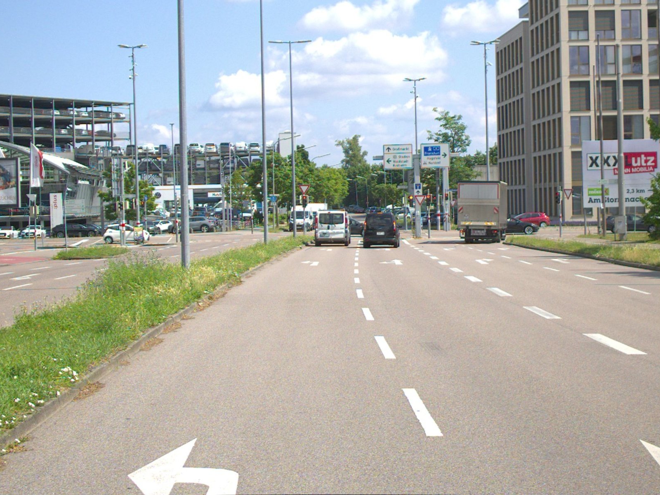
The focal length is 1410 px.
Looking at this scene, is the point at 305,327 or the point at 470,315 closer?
the point at 305,327

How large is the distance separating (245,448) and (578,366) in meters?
6.69

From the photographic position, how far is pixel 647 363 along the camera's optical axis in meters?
15.9

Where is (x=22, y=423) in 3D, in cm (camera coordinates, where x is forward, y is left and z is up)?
(976, 212, -121)

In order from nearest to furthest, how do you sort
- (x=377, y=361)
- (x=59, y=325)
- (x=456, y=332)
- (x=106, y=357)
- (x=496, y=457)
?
(x=496, y=457)
(x=106, y=357)
(x=377, y=361)
(x=59, y=325)
(x=456, y=332)

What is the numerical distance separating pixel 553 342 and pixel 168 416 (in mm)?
8242

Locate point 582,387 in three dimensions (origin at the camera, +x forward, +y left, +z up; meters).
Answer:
(13.68, -2.44, -1.34)

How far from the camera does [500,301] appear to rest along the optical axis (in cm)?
2739

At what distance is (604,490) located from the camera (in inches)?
327

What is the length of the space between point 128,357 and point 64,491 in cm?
669

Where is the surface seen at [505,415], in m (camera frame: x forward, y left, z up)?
(11.58, -1.44, -1.36)

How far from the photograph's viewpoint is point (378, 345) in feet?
59.9

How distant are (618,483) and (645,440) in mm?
1757

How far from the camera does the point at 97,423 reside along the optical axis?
10.9 m

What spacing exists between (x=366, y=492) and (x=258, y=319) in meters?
14.3

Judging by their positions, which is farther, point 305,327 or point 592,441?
point 305,327

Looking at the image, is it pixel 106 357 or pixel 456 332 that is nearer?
pixel 106 357

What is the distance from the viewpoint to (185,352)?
1697 cm

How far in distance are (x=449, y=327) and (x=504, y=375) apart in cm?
652

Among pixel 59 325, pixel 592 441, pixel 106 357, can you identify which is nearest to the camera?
pixel 592 441

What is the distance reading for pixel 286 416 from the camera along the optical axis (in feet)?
37.5

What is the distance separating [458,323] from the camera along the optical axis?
71.9ft

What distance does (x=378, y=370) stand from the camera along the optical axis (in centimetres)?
1500
